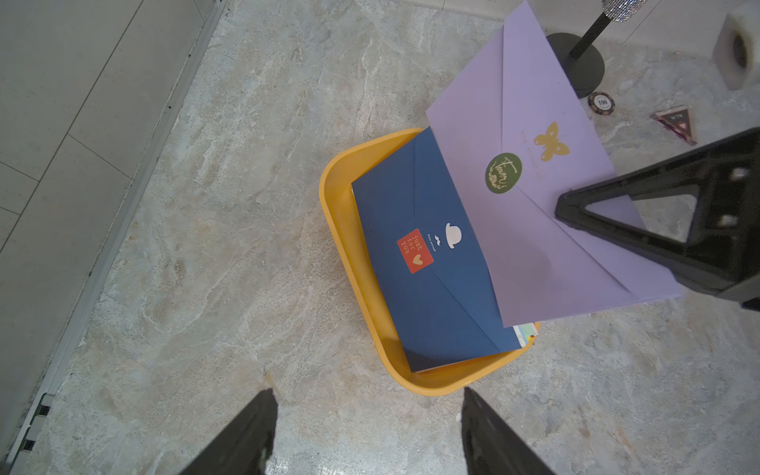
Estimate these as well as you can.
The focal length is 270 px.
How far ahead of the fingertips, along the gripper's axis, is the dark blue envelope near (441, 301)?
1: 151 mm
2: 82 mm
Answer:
1
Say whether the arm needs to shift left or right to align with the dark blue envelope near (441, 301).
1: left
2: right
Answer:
2
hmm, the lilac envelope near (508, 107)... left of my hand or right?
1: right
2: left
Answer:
1
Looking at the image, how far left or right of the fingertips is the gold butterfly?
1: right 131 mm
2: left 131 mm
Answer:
1
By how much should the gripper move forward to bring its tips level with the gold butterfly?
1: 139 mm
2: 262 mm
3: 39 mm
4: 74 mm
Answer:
1
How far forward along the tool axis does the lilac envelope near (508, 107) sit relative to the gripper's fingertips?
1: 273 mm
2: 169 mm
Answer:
2
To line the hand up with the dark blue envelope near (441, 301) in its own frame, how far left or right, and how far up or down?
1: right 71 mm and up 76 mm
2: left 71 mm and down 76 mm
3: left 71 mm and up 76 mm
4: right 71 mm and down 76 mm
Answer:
4
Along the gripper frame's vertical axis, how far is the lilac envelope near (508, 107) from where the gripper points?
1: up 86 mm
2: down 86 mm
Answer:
1
